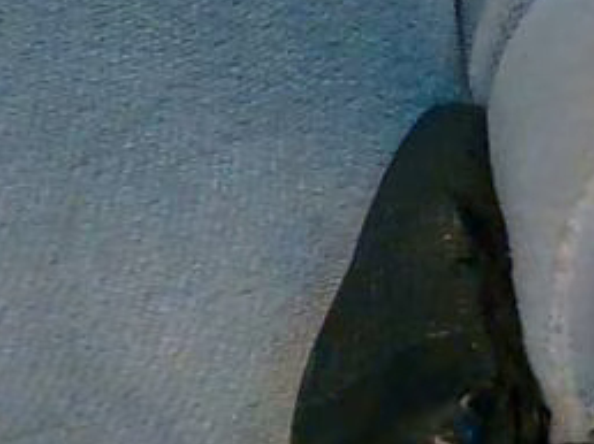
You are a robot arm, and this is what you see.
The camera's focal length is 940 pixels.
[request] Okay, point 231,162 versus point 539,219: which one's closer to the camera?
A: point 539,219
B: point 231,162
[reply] A
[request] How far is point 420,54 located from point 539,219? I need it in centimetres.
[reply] 3 cm
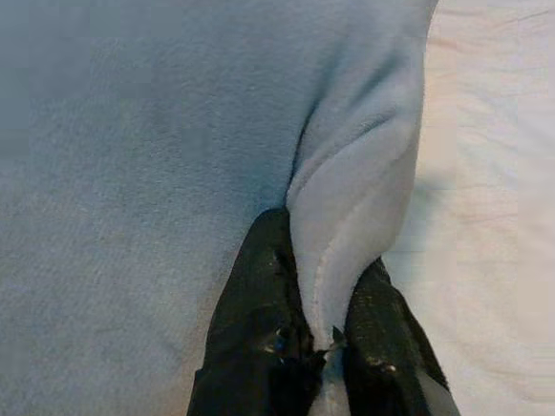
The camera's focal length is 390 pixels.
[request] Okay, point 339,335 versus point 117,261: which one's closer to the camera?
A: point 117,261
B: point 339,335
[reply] B
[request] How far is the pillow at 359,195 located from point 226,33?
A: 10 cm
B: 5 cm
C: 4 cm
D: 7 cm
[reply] B
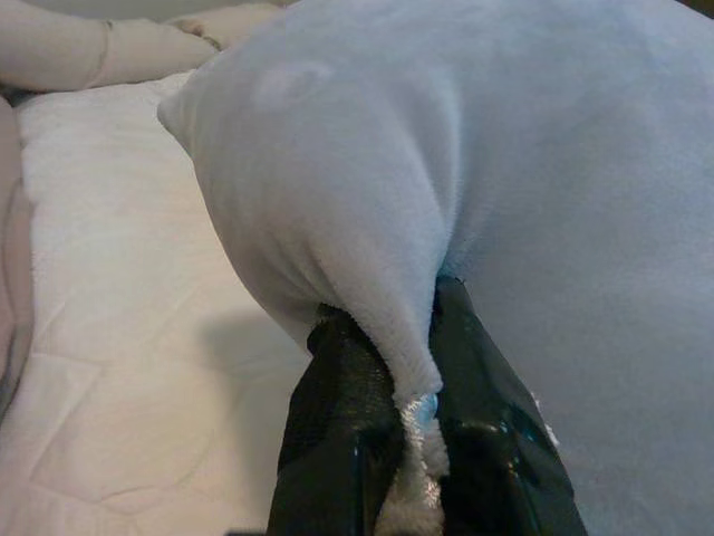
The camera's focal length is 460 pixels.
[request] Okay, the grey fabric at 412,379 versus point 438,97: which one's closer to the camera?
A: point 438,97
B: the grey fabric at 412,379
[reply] B
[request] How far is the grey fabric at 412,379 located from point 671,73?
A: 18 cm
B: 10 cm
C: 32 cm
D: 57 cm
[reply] B
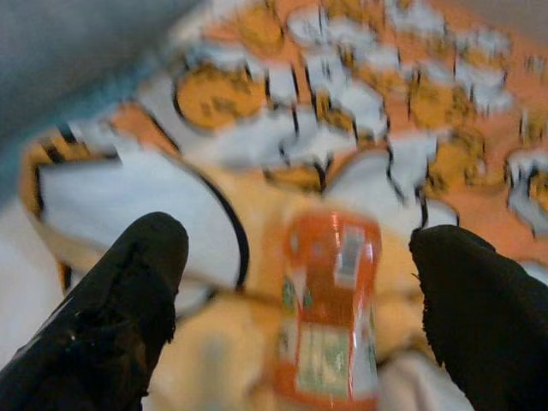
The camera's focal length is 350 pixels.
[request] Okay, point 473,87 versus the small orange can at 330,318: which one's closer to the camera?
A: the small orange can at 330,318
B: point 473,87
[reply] A
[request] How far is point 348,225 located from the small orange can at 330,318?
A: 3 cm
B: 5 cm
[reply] B
